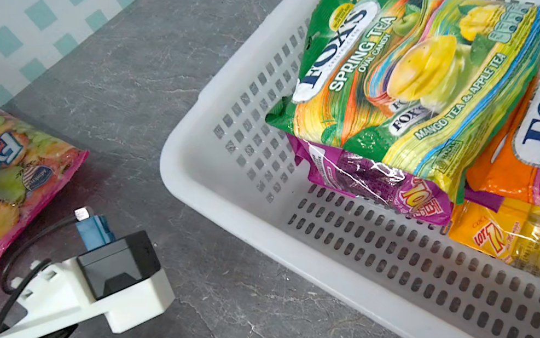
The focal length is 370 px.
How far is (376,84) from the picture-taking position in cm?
24.4

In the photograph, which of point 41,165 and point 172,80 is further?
point 172,80

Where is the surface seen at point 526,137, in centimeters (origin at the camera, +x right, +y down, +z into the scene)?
(15.5, -1.9, 20.4)

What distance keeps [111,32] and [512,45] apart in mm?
567

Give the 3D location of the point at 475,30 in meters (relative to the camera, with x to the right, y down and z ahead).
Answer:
(0.130, -0.081, 0.227)

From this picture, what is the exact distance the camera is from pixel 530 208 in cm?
19.1

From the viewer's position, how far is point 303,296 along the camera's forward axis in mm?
274

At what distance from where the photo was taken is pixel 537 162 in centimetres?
19.2

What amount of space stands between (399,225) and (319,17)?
16.9 centimetres

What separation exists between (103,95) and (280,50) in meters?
0.314

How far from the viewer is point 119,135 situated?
46.9 cm

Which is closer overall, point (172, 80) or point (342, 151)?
point (342, 151)

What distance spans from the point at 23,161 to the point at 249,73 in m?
0.302

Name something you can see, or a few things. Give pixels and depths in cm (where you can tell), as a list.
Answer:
- clear multicoloured pink-edged bag (5, 182)
- green bag (410, 75): 23.7 cm
- purple bag (369, 182): 25.2 cm
- white basket (210, 212): 21.4 cm

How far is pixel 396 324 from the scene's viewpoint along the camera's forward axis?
0.460 feet

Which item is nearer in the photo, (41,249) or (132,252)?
(132,252)

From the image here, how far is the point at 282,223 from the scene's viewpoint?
319 millimetres

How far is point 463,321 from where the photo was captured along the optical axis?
224 millimetres
